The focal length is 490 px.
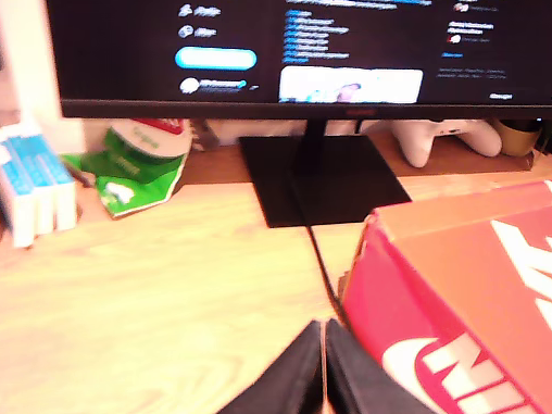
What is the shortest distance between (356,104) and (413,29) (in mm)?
87

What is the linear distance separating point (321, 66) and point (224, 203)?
21.9 cm

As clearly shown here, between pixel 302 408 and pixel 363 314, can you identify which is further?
pixel 363 314

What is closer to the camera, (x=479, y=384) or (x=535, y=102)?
(x=479, y=384)

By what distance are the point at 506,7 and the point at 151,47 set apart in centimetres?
34.2

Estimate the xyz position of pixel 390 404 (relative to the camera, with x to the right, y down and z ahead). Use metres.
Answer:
(0.020, 0.035, 0.084)

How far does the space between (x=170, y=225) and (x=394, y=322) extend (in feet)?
0.95

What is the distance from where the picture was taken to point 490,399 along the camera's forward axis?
305 millimetres

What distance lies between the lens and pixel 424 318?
13.94 inches

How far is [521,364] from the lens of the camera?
0.30 meters

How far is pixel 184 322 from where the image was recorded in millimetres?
449

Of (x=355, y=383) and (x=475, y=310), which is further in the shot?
(x=475, y=310)

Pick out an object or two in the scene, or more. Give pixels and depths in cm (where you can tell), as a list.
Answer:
- green bag (130, 166): 57.4 cm
- wooden desk (146, 308): 45.9 cm
- cable (321, 260)
- white game controller (419, 141)
- shoebox (493, 286): 35.9 cm

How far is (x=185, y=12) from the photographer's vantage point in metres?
0.43

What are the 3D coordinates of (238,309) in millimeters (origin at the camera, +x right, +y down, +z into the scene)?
(-36, 98, 469)

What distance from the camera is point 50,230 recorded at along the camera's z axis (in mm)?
528

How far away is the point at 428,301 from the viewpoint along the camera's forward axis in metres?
0.35

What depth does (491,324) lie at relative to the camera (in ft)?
1.06
